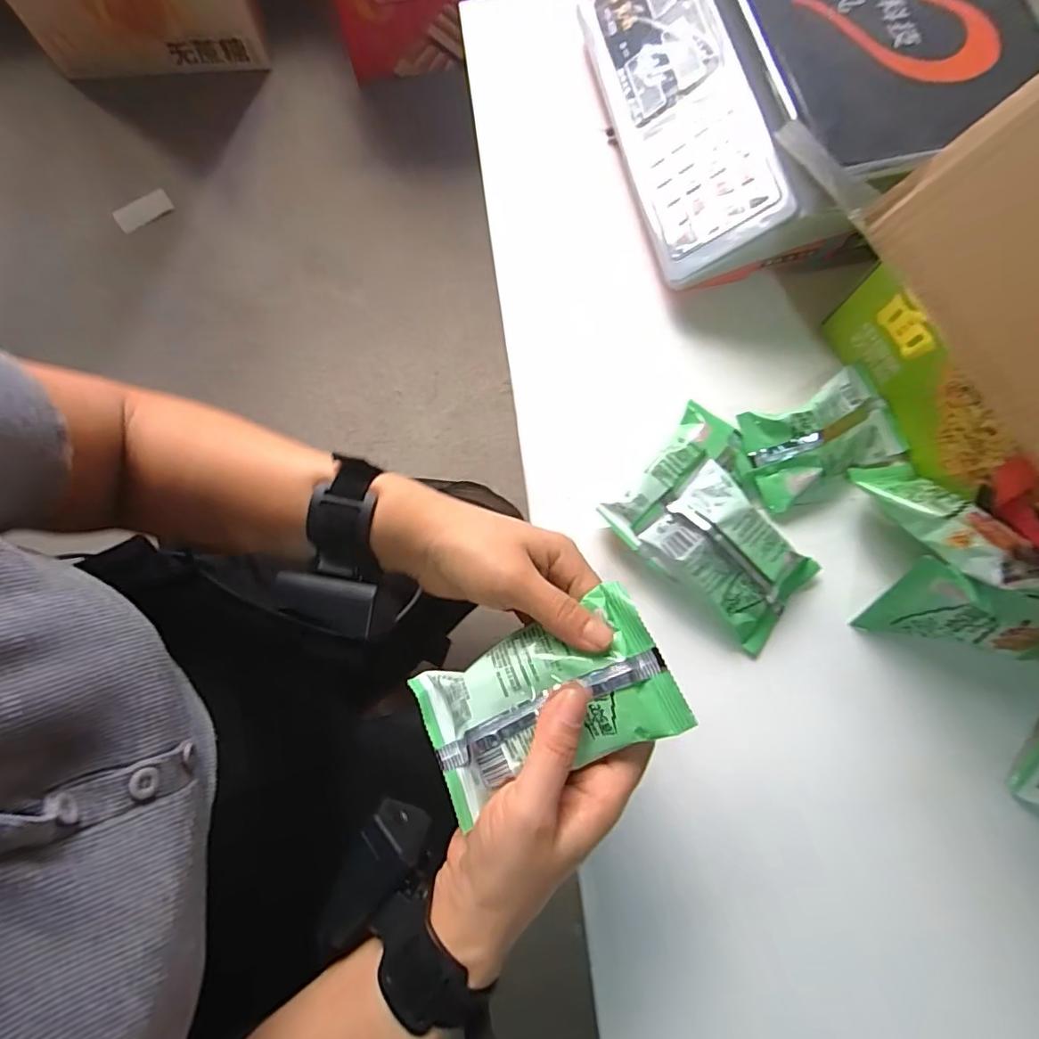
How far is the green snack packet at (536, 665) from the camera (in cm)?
28.5
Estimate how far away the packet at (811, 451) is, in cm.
43.3
